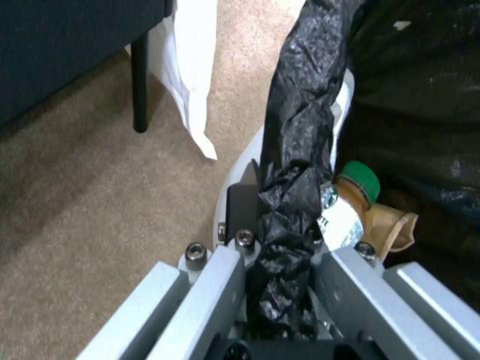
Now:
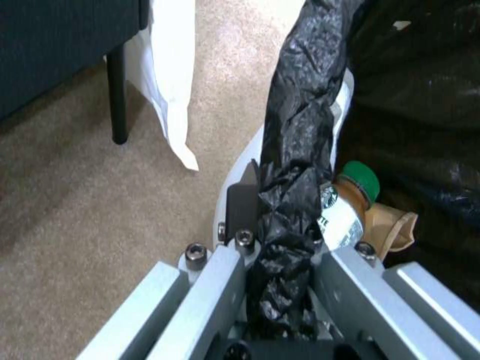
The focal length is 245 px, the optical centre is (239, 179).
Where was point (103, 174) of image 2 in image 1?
[125, 162]
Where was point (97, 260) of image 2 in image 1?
[120, 245]
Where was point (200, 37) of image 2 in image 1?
[218, 27]
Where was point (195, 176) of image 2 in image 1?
[213, 165]
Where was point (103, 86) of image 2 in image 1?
[124, 76]
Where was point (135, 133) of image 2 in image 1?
[155, 122]
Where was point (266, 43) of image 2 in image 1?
[283, 33]
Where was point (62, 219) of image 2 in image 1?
[86, 205]
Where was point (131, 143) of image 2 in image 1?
[151, 132]
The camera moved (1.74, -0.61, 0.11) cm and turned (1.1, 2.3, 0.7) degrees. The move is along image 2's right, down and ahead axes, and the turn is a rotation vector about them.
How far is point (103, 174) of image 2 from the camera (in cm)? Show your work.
In image 1: (125, 162)
Lens distortion: small
With the camera's turn undone = (125, 162) rotated by (-1.1, -2.3, -0.7) degrees = (113, 168)
Shift in x = 113 - 103 = 10 px
Pixels from centre = 113 - 239 = -126 px
Depth = (focal length * move right - pixels from centre * move ahead) / shift = (245 * 1.74 - (-126) * 0.11) / 10 = (426.3 - (-13.86)) / 10 = 440.16 / 10 = 44.0 cm
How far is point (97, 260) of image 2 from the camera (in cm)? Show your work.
In image 1: (120, 245)
Lens distortion: small, but non-square pixels can throw off triangulation
Depth: about 38.4 cm
